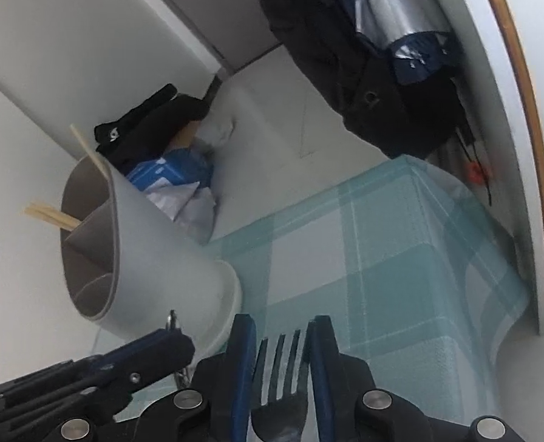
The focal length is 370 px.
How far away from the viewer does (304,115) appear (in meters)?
1.480

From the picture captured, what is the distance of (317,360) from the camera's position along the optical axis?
96 mm

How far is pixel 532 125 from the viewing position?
0.759 feet

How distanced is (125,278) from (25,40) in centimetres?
168.6

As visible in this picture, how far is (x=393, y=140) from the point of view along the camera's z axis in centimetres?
44.9

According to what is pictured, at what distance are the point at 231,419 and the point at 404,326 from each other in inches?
6.81

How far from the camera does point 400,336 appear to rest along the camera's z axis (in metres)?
0.216

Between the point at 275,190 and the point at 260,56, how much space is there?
5.352 ft

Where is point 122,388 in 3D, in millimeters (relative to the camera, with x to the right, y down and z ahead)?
(-66, 72, 142)

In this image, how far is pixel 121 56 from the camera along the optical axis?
5.908 ft

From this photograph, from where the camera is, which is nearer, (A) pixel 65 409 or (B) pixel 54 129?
(A) pixel 65 409

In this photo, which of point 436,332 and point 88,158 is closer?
point 436,332

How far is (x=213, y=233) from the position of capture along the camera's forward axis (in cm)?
132.6

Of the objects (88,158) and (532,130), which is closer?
(532,130)

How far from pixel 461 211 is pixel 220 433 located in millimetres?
366

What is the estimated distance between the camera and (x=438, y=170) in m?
0.350

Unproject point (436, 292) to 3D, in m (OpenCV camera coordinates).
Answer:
(0.104, 0.045, 0.219)

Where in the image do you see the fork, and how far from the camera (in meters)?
[283, 408], 0.114 meters
